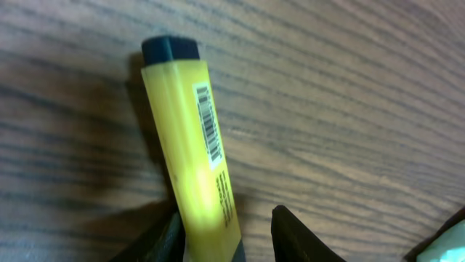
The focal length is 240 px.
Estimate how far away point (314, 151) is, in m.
0.127
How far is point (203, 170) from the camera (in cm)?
7.4
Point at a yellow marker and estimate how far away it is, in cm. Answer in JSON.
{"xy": [175, 72], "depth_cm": 6.7}
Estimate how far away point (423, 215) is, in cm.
18.6
